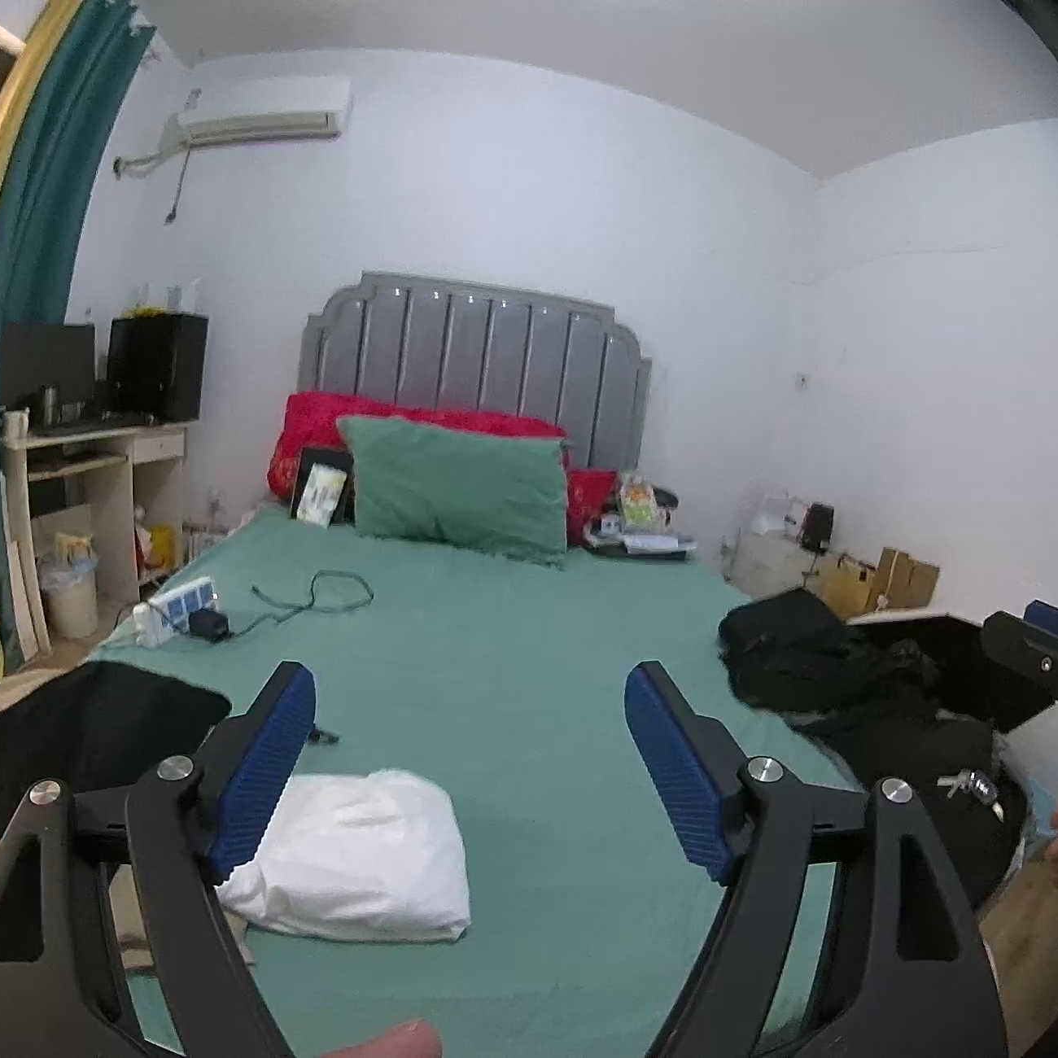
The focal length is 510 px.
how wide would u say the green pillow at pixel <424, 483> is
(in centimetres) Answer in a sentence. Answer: The width across the green pillow at pixel <424, 483> works out to 32.3 centimetres.
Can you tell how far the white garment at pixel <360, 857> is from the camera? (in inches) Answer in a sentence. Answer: The white garment at pixel <360, 857> has a depth from the camera of 14.2 inches.
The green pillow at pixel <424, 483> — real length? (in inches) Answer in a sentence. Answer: Along its longest axis, the green pillow at pixel <424, 483> measures 24.4 inches.
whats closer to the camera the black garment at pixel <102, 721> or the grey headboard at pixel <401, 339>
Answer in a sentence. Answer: Comparing the black garment at pixel <102, 721> and the grey headboard at pixel <401, 339>, the smaller distance from the camera belongs to the black garment.
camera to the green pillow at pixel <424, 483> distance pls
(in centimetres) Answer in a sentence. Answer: Relative to the camera, the green pillow at pixel <424, 483> sits at a depth of 142.1 centimetres.
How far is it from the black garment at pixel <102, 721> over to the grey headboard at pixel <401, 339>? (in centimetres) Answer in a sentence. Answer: Going straight from the black garment at pixel <102, 721> to the grey headboard at pixel <401, 339> covers 180.4 centimetres.
